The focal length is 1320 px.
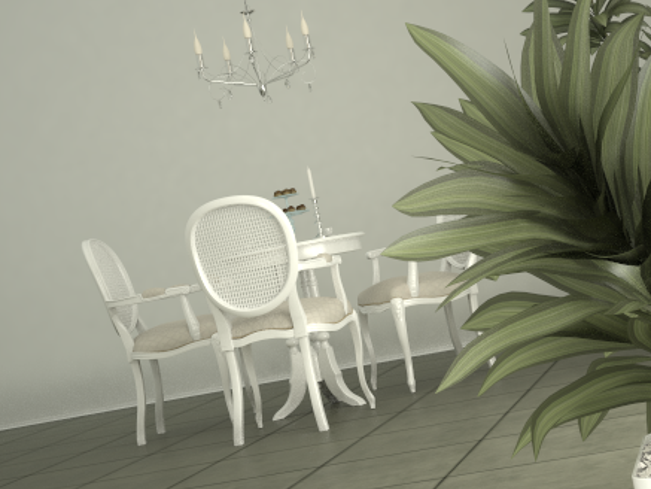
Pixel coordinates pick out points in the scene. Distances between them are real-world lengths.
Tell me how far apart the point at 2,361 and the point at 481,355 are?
8559 mm

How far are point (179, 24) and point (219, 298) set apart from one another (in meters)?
3.91

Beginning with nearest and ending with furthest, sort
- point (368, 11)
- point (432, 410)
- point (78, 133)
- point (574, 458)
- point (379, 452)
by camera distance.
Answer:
point (574, 458)
point (379, 452)
point (432, 410)
point (368, 11)
point (78, 133)

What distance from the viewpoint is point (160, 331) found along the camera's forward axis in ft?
21.9

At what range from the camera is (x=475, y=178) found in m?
1.57

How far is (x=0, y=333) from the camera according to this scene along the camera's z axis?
9.70 m

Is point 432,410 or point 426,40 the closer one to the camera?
point 426,40

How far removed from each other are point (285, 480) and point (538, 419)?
2.91 meters

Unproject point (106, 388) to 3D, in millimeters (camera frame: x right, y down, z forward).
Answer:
(-1523, 1009, 9490)

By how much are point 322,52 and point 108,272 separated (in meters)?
2.69

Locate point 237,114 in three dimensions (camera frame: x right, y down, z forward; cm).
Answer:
(-59, -89, 914)

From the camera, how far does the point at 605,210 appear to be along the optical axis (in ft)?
4.88

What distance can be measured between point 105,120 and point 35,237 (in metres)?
0.98

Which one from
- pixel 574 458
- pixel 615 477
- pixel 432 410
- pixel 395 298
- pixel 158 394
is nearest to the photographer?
pixel 615 477

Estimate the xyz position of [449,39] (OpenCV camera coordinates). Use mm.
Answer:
(145, -240, 1533)

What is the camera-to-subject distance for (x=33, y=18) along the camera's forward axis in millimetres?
9547

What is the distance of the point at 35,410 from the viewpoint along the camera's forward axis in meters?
9.65

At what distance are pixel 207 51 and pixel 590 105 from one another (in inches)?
310

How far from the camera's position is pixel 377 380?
24.8 feet

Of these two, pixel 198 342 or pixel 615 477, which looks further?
pixel 198 342

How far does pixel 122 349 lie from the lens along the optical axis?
31.0 feet

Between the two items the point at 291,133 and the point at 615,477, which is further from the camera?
the point at 291,133

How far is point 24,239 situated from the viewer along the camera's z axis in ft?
31.6
